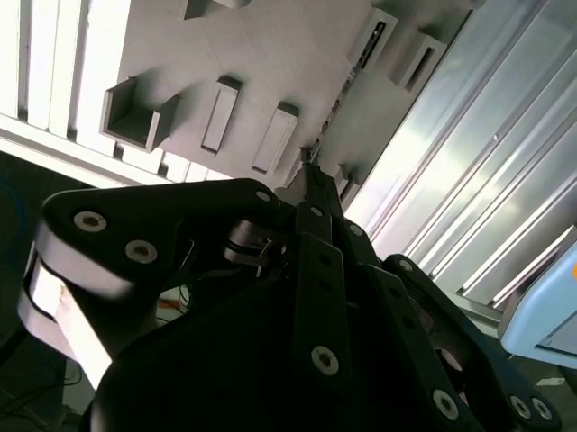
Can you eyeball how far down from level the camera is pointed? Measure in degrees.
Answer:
57 degrees.
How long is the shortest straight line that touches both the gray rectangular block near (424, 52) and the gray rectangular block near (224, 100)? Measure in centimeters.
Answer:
10.5 cm.
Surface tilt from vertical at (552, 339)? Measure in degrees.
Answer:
85 degrees.
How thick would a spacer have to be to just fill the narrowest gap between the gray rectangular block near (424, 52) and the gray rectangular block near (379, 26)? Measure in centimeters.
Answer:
1.8 cm.
